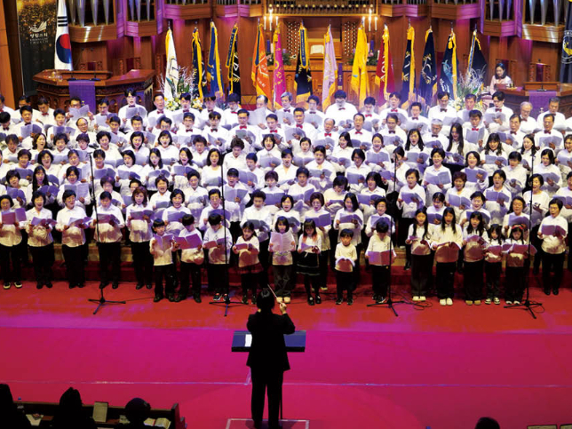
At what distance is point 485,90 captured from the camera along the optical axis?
14.8 meters

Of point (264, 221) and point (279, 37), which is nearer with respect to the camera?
point (264, 221)

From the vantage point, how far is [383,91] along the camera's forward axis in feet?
53.2

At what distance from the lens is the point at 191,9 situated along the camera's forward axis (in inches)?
668

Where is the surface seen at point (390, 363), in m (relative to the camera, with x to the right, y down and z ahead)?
(0.97, 1.39, 8.22)

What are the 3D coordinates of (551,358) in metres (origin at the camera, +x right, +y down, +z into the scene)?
(2.48, 1.34, 8.29)

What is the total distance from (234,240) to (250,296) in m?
0.70

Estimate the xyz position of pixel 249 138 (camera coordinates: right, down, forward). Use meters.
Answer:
(-0.47, -0.97, 11.26)

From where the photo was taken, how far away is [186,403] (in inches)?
295

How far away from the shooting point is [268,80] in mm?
15655

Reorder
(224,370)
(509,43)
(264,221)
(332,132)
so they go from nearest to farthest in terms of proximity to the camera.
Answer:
(224,370) < (264,221) < (332,132) < (509,43)

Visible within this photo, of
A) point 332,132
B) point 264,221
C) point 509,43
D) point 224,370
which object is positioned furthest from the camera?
point 509,43

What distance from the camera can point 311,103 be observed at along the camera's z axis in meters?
12.1

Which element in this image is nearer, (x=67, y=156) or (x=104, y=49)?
(x=67, y=156)

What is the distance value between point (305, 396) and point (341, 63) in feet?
35.4

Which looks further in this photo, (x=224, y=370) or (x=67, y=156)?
(x=67, y=156)

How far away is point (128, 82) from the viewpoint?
13527 mm

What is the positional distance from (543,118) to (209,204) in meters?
4.39

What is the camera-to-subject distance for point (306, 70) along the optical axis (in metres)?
15.4

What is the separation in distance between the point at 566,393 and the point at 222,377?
3003 millimetres

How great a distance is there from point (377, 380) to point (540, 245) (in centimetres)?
302

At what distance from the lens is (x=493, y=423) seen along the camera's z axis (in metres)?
4.91

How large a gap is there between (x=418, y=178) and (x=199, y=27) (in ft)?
27.6
